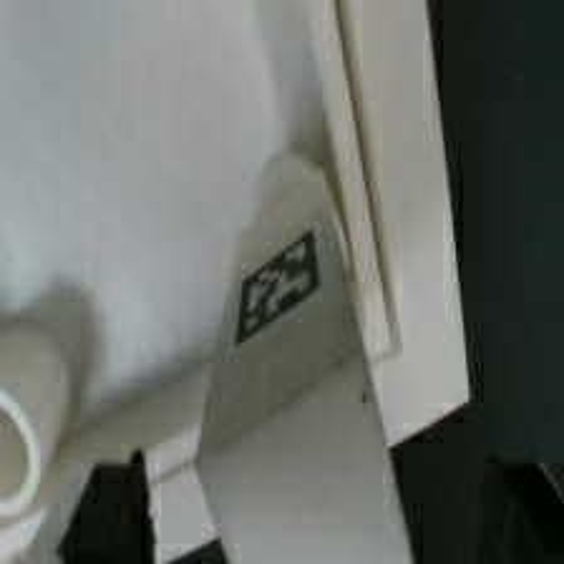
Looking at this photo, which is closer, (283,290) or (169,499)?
(283,290)

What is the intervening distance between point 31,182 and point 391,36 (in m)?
0.126

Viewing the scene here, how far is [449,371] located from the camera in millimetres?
134

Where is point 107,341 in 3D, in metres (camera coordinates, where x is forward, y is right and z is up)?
(0.158, -0.071, -0.014)

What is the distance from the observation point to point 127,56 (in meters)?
0.134

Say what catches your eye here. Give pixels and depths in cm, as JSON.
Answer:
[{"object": "tagged leg", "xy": [290, 378], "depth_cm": 6.7}]

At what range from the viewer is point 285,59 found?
136 mm

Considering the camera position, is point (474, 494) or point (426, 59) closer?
point (426, 59)

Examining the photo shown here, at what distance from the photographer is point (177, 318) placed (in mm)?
156

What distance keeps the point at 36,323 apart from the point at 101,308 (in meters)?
0.026

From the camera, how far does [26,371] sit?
0.480 feet

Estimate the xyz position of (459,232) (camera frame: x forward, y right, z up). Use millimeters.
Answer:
(153, 67, 10)

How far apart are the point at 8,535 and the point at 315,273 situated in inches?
5.52

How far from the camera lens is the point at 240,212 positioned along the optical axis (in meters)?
0.147

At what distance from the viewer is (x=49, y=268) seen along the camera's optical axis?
0.151 meters

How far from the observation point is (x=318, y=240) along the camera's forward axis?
9.7 centimetres

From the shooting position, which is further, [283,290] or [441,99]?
[441,99]

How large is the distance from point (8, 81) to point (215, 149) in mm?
71
